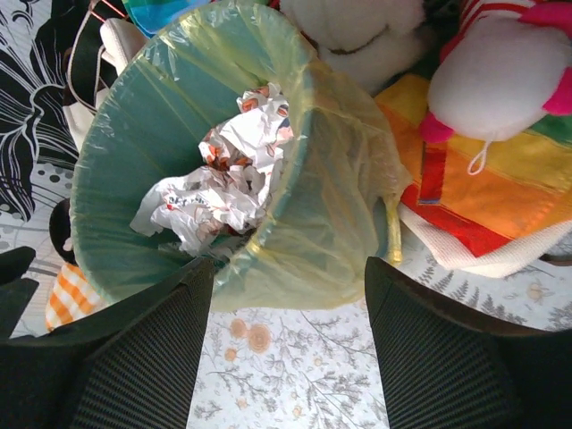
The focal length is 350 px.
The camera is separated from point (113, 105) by 32.6 cm.
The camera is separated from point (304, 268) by 23.6 cm.
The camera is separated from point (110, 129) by 33.1 cm.
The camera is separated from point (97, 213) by 31.8 cm.
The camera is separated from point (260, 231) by 19.4 cm.
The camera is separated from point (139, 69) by 32.0 cm.
